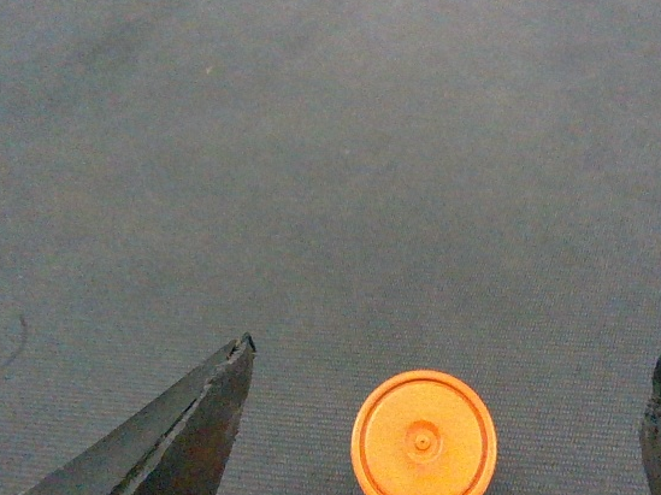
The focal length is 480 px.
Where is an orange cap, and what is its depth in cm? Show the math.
Location: (423, 432)
Edge pixels: (352, 441), (496, 441)
Size in pixels = 496 − 352 = 144 px
Actual size ≈ 4.6 cm
Distance from the camera = focal length × actual size ÷ size in pixels = 480 × 4.6 ÷ 144 = 15.3 cm
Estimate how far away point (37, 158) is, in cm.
40.1
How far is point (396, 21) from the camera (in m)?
0.490
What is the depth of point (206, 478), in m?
0.082
